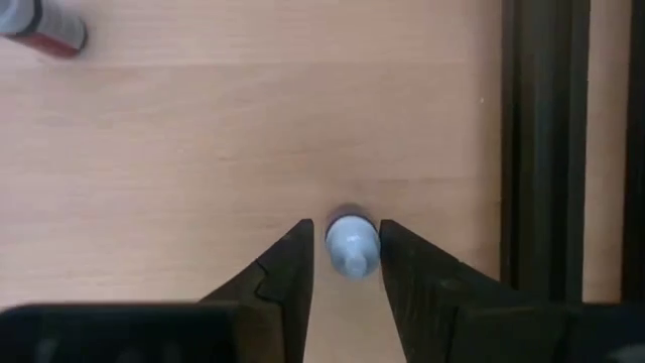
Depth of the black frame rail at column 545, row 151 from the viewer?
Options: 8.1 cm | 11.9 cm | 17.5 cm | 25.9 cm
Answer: 11.9 cm
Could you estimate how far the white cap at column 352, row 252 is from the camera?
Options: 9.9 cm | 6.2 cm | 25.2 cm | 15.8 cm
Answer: 9.9 cm
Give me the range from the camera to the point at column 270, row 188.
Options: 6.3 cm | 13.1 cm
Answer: 13.1 cm
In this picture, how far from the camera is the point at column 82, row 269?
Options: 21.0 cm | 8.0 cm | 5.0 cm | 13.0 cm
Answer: 13.0 cm
